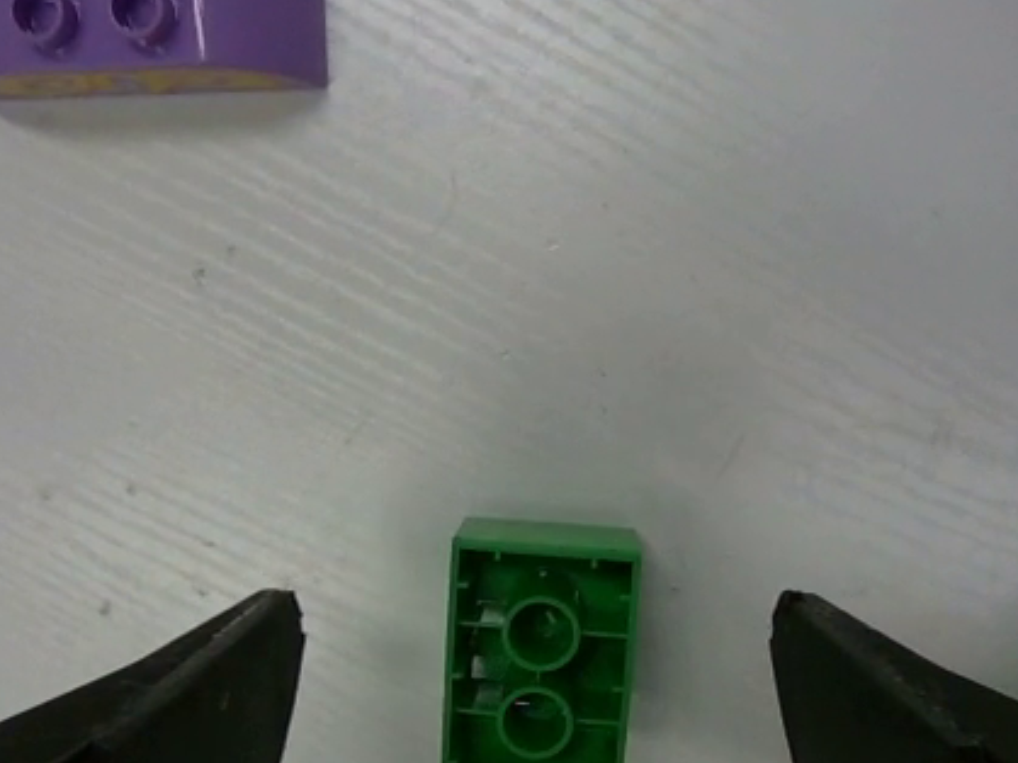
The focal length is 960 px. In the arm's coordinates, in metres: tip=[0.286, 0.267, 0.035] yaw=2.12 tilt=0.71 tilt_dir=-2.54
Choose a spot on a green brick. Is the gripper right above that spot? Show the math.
Green brick: pixel (543, 594)
Going straight down, the gripper lands at: (535, 595)
Gap right in the image ≈ 0.001 m
Gap up in the image ≈ 0.000 m
Image right, in the arm's axes = (cos(yaw), sin(yaw)) = (cos(2.12), sin(2.12)) = (-0.522, 0.853)
Image up, in the arm's axes = (-sin(yaw), cos(yaw)) = (-0.853, -0.522)
Move = gap right × image right + gap up × image up = 0.001 × (-0.522, 0.853) + 0.000 × (-0.853, -0.522) = (-0.001, 0.001) m
Goal = tip + move = (0.286, 0.267) + (-0.001, 0.001) = (0.285, 0.268) m
Length of the move = √((-0.001)² + 0.001²) = 0.001 m
Lined up (within 0.02 m)? 0.001 < 0.02, so yes
